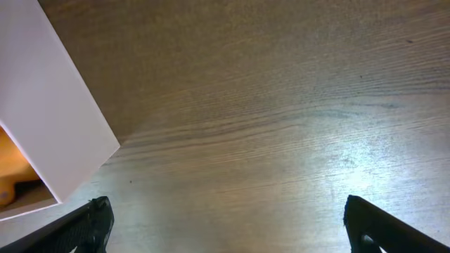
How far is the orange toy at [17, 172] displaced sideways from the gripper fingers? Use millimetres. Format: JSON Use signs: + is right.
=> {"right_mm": -211}
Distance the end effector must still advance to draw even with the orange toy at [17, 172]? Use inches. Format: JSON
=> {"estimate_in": 4.6}
